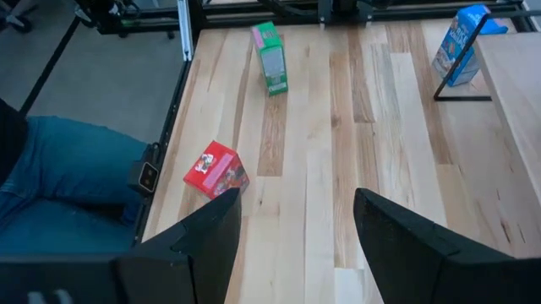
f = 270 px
<question>Width of the green cereal box at (267,41) please. Answer in a sentence.</question>
<answer>Measured across, the green cereal box at (267,41) comes to 1.7 inches.</answer>
<question>What size is the green cereal box at (267,41) along its longest edge? Answer in a sentence.</question>
<answer>Along its longest axis, the green cereal box at (267,41) measures 5.2 inches.</answer>
<question>Say which is nearer to the lens: the green cereal box at (267,41) or the red box at (216,173). Answer in a sentence.</question>
<answer>Weighing the green cereal box at (267,41) against the red box at (216,173) for camera distance, the nearer is the red box.</answer>
<question>If I drew a straight line from the red box at (216,173) to the green cereal box at (267,41), how long would it be? Answer in a sentence.</question>
<answer>The red box at (216,173) and the green cereal box at (267,41) are 10.3 inches apart.</answer>
<question>Estimate how far from the lens the blue box at (467,20) is. Answer in a sentence.</question>
<answer>The blue box at (467,20) sits 18.1 inches from the camera.</answer>
